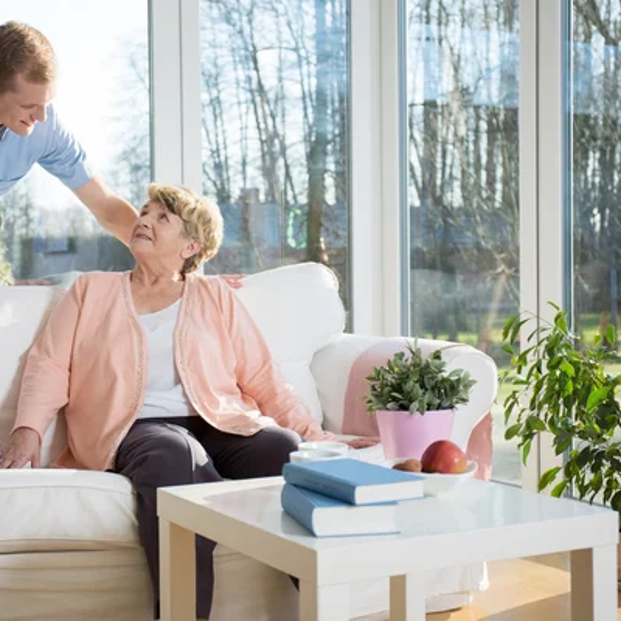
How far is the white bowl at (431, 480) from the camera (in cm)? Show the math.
Endpoints: (386, 466), (475, 468)
Physical span ≈ 16.2 cm
Apparent span = √((475 - 386)² + (468 - 466)²) = 89 px
Focal length ≈ 1080 px
Distance = focal length · physical span / apparent span = 1080 · 16.2 / 89 = 196.6 cm
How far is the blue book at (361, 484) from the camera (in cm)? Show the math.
Endpoints: (285, 464), (420, 498)
Physical span ≈ 22.6 cm
Apparent span = √((420 - 285)² + (498 - 464)²) = 139 px
Distance = focal length · physical span / apparent span = 1080 · 22.6 / 139 = 175.6 cm
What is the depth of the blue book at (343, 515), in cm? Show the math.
Endpoints: (280, 506), (397, 526)
Physical span ≈ 18.6 cm
Apparent span = √((397 - 280)² + (526 - 506)²) = 119 px
Distance = focal length · physical span / apparent span = 1080 · 18.6 / 119 = 168.8 cm
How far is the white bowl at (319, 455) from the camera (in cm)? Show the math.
Endpoints: (289, 458), (342, 454)
Physical span ≈ 9.9 cm
Apparent span = √((342 - 289)² + (458 - 454)²) = 53 px
Distance = focal length · physical span / apparent span = 1080 · 9.9 / 53 = 201.7 cm
